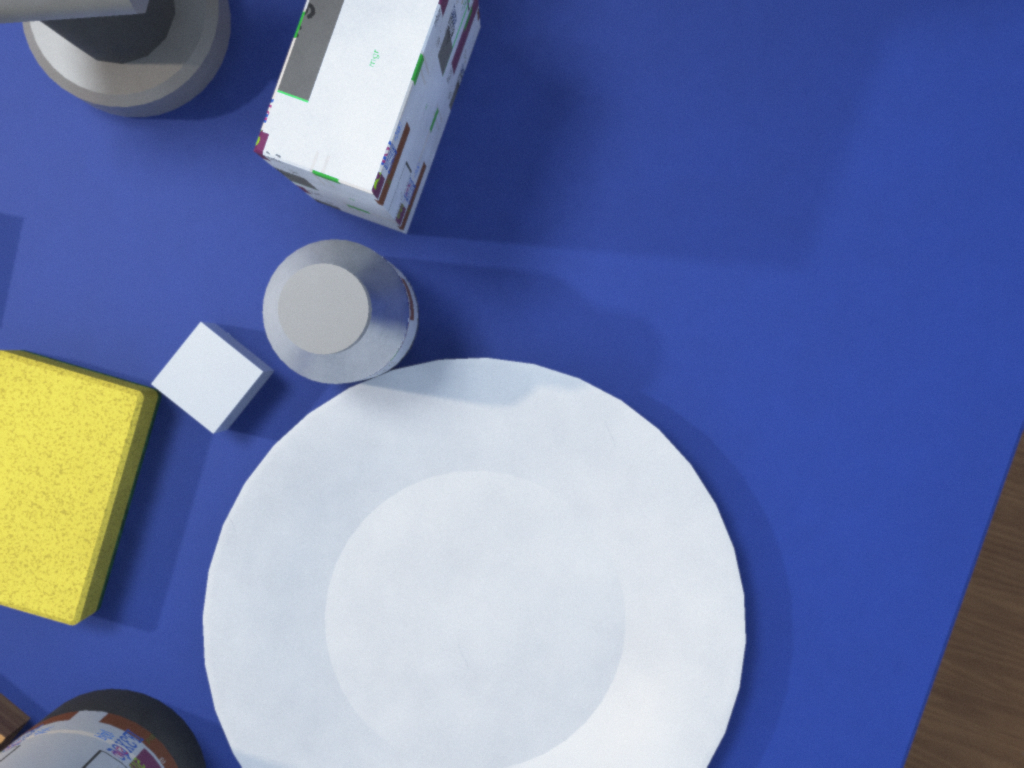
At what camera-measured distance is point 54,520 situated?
2.002 feet

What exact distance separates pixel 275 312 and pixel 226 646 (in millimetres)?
152

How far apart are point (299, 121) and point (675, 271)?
213mm

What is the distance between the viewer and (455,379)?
62.3cm

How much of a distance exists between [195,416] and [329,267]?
12.0 cm

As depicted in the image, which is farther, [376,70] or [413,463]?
[413,463]

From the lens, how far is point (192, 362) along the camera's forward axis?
613 millimetres

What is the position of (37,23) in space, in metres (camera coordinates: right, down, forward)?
(-0.181, -0.137, 0.606)

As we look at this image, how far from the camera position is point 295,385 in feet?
2.11

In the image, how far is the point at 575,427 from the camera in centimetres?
62.9

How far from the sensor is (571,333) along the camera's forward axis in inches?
25.37

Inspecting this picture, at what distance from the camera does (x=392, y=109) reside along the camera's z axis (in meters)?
0.48

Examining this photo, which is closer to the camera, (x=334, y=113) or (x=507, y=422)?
(x=334, y=113)

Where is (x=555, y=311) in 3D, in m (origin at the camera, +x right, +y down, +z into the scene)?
(0.018, -0.029, 0.644)

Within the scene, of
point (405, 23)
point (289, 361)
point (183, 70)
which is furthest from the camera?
point (183, 70)

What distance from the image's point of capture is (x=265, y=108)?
2.106 ft

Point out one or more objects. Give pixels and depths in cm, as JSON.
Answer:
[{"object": "block", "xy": [212, 377], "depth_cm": 61.3}, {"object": "bottle", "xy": [340, 312], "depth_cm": 52.5}]

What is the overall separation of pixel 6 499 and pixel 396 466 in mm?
150
